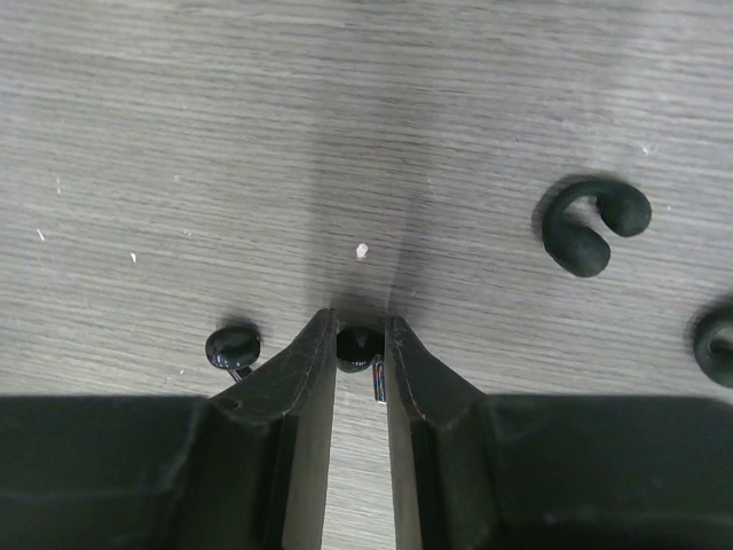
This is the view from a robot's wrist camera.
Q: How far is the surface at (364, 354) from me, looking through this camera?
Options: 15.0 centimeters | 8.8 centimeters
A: 15.0 centimeters
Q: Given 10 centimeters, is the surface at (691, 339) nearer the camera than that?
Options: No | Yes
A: No
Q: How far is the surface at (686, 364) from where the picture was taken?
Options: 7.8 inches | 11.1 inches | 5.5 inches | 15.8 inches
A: 5.5 inches
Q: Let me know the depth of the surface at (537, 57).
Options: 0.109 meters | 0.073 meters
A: 0.109 meters
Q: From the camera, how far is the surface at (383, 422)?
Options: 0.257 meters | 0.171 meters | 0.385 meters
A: 0.171 meters
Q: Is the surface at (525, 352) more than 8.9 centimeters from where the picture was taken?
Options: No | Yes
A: Yes
